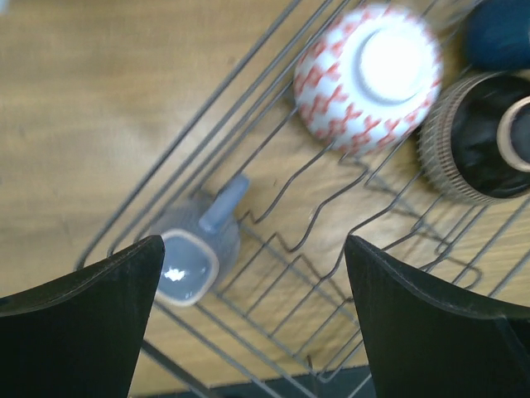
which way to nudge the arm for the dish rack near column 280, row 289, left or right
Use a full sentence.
In this image, the dish rack near column 280, row 289 sits on the gripper's right.
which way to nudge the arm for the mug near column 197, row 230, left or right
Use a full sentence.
In this image, the mug near column 197, row 230 sits on the gripper's left.
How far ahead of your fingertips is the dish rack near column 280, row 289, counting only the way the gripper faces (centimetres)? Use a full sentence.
The forward distance from the fingertips along the gripper's pointing direction to the dish rack near column 280, row 289 is 5.5 cm.
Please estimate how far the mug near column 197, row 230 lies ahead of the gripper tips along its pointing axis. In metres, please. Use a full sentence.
Along the gripper's pointing direction, the mug near column 197, row 230 lies ahead of the fingertips by 0.031 m.
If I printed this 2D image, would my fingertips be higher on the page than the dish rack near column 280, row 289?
Yes.
